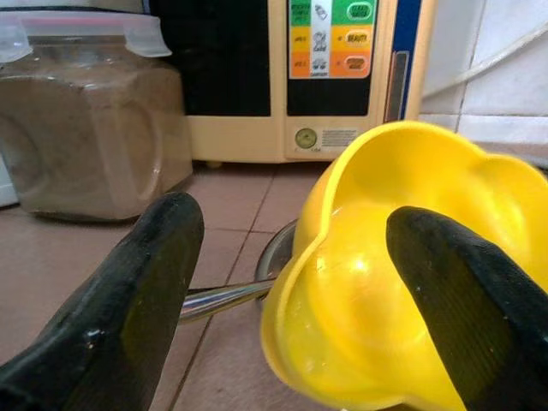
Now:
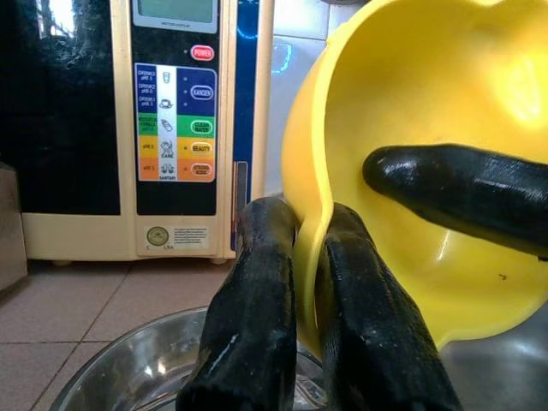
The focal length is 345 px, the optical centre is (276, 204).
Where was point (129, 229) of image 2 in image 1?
[279, 130]
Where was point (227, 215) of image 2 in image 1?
[379, 115]
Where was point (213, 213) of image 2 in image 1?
[365, 114]
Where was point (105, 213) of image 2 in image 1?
[256, 114]
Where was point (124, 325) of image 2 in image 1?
[284, 221]
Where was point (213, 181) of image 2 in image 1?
[368, 77]
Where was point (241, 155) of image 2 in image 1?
[401, 44]
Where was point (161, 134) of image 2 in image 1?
[314, 24]
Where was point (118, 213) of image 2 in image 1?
[268, 114]
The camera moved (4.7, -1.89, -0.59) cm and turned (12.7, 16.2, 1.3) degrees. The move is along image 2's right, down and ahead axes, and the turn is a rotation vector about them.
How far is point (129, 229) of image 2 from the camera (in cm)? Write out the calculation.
In image 1: (279, 130)
Lens distortion: small
Without the rotation = (279, 130) rotated by (-12.7, -16.2, -1.3) degrees = (179, 208)
Shift in x = 179 - 129 = 50 px
Pixels from centre = 179 - 276 = -97 px
Depth = (focal length * move right - pixels from centre * move ahead) / shift = (345 * 4.7 - (-97) * (-0.59)) / 50 = (1621.5 - 57.23) / 50 = 1564.27 / 50 = 31.3 cm
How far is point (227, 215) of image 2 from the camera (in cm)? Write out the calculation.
In image 1: (379, 115)
Lens distortion: small
Without the rotation = (379, 115) rotated by (-12.7, -16.2, -1.3) degrees = (276, 195)
Shift in x = 276 - 227 = 49 px
Pixels from centre = 276 - 276 = 0 px
Depth = (focal length * move right - pixels from centre * move ahead) / shift = (345 * 4.7 - 0 * (-0.59)) / 49 = (1621.5 - 0) / 49 = 1621.5 / 49 = 33.1 cm
